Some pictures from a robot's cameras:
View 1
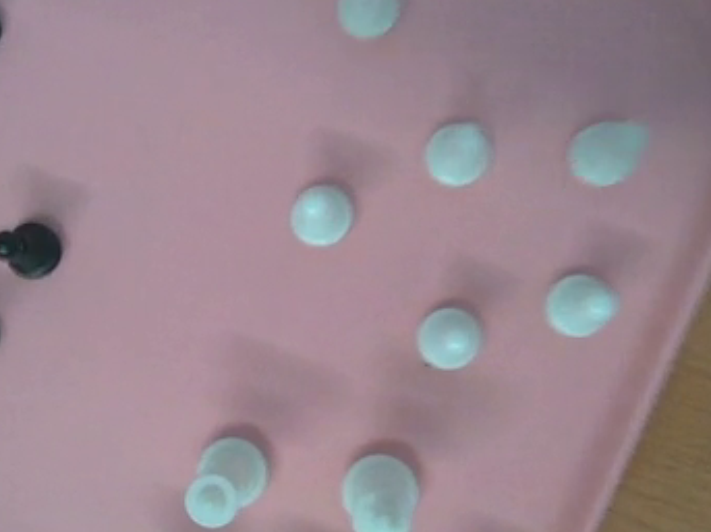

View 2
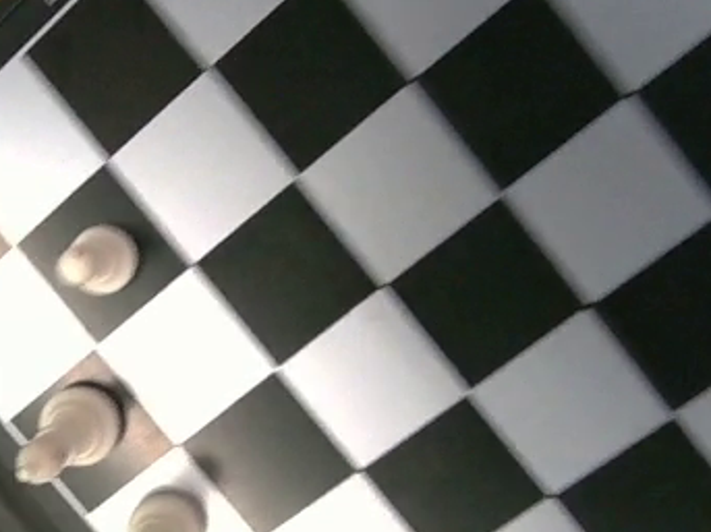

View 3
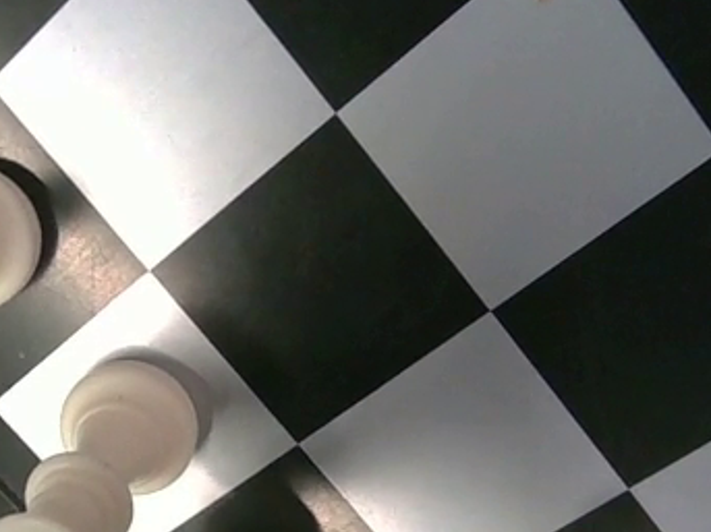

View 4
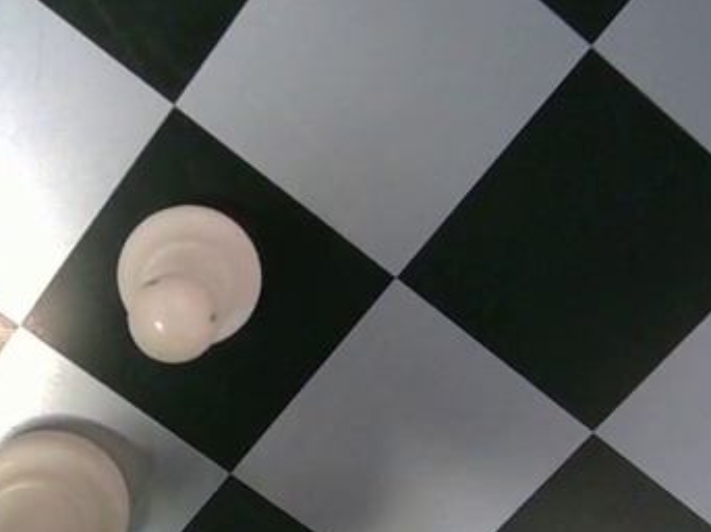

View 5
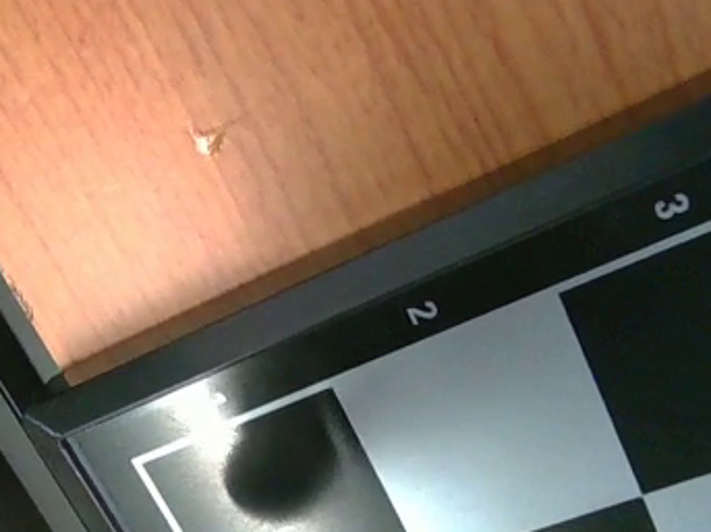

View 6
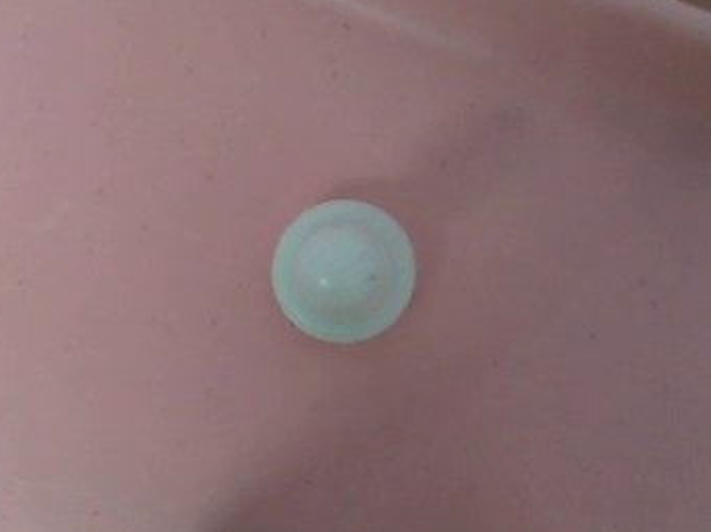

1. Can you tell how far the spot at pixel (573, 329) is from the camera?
Roughly 0.095 m.
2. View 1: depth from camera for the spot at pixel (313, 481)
Roughly 0.216 m.
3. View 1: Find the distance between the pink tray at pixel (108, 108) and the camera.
Roughly 0.222 m.
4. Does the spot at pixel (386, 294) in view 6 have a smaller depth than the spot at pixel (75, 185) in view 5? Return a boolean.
True
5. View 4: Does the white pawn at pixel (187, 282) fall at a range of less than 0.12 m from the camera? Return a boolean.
True
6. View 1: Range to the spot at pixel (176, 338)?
Roughly 0.218 m.
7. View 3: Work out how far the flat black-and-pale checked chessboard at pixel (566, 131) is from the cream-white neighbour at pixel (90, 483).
Roughly 0.068 m.
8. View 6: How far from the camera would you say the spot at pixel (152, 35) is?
Roughly 0.097 m.
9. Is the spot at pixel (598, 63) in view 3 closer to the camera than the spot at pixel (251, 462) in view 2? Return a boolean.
True
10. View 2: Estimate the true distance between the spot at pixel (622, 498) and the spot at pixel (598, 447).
Roughly 0.013 m.
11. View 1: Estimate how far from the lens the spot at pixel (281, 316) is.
Roughly 0.219 m.
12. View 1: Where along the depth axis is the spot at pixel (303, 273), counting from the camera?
Roughly 0.220 m.
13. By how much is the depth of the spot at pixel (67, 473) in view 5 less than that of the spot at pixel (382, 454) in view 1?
0.100 m.
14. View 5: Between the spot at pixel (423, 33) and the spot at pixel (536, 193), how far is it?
Roughly 0.027 m.
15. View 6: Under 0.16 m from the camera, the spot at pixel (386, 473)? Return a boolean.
True
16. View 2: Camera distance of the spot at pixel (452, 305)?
Roughly 0.190 m.
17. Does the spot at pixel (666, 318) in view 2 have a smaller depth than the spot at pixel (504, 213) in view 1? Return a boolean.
True
